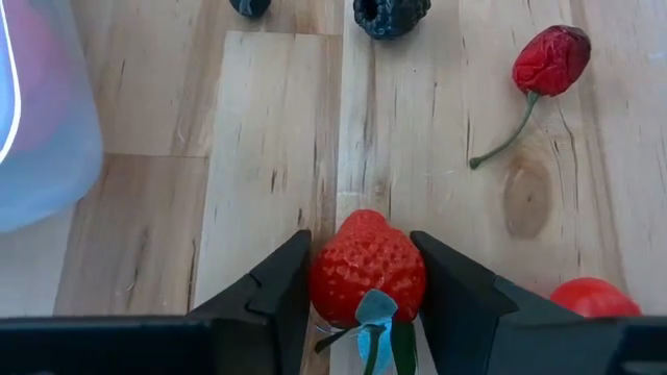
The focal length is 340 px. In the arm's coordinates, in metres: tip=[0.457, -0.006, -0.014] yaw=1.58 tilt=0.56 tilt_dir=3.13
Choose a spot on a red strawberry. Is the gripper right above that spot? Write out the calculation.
Red strawberry: pixel (369, 258)
Spot straight below the gripper: (367, 249)
Gap right in the image ≈ -0.002 m
Gap up in the image ≈ -0.003 m
Image right, in the arm's axes = (cos(yaw), sin(yaw)) = (cos(1.58), sin(1.58)) = (-0.009, 1.000)
Image up, in the arm's axes = (-sin(yaw), cos(yaw)) = (-1.000, -0.009)
Move = gap right · image right + gap up · image up = -0.002 · (-0.009, 1.000) + (-0.003) · (-1.000, -0.009) = (0.003, -0.002) m
Target = tip + move = (0.457, -0.006) + (0.003, -0.002) = (0.460, -0.008) m
Length of the move = √(0.003² + (-0.002)²) = 0.004 m
Lined up (within 0.02 m)? 0.004 < 0.02, so yes
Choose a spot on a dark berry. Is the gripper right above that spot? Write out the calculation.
Dark berry: pixel (388, 17)
Spot straight below the gripper: (367, 249)
Gap right in the image ≈ 0.008 m
Gap up in the image ≈ 0.075 m
Image right, in the arm's axes = (cos(yaw), sin(yaw)) = (cos(1.58), sin(1.58)) = (-0.009, 1.000)
Image up, in the arm's axes = (-sin(yaw), cos(yaw)) = (-1.000, -0.009)
Move = gap right · image right + gap up · image up = 0.008 · (-0.009, 1.000) + 0.075 · (-1.000, -0.009) = (-0.075, 0.007) m
Target = tip + move = (0.457, -0.006) + (-0.075, 0.007) = (0.382, 0.001) m
Length of the move = √((-0.075)² + 0.007²) = 0.075 m
Lined up (within 0.02 m)? 0.075 ≥ 0.02, so no
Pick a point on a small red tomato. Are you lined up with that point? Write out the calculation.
Small red tomato: pixel (587, 295)
Spot straight below the gripper: (367, 249)
Gap right in the image ≈ 0.062 m
Gap up in the image ≈ -0.014 m
Image right, in the arm's axes = (cos(yaw), sin(yaw)) = (cos(1.58), sin(1.58)) = (-0.009, 1.000)
Image up, in the arm's axes = (-sin(yaw), cos(yaw)) = (-1.000, -0.009)
Move = gap right · image right + gap up · image up = 0.062 · (-0.009, 1.000) + (-0.014) · (-1.000, -0.009) = (0.013, 0.062) m
Target = tip + move = (0.457, -0.006) + (0.013, 0.062) = (0.470, 0.056) m
Length of the move = √(0.013² + 0.062²) = 0.063 m
Lined up (within 0.02 m)? 0.063 ≥ 0.02, so no
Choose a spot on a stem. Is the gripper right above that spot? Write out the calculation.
Stem: pixel (534, 95)
Spot straight below the gripper: (367, 249)
Gap right in the image ≈ 0.060 m
Gap up in the image ≈ 0.053 m
Image right, in the arm's axes = (cos(yaw), sin(yaw)) = (cos(1.58), sin(1.58)) = (-0.009, 1.000)
Image up, in the arm's axes = (-sin(yaw), cos(yaw)) = (-1.000, -0.009)
Move = gap right · image right + gap up · image up = 0.060 · (-0.009, 1.000) + 0.053 · (-1.000, -0.009) = (-0.054, 0.060) m
Target = tip + move = (0.457, -0.006) + (-0.054, 0.060) = (0.403, 0.054) m
Length of the move = √((-0.054)² + 0.060²) = 0.081 m
Lined up (within 0.02 m)? 0.081 ≥ 0.02, so no
